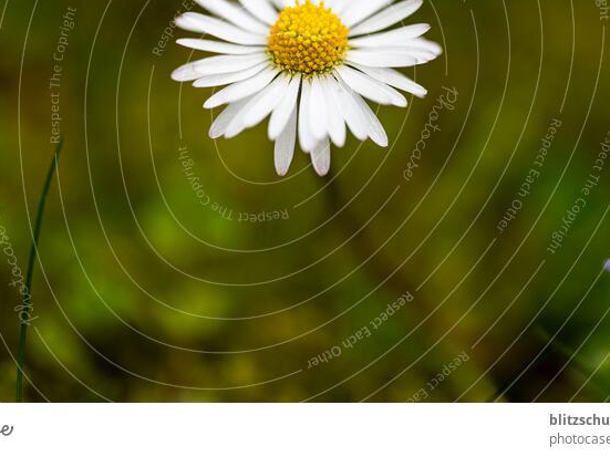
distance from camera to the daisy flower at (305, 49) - 3.8 inches
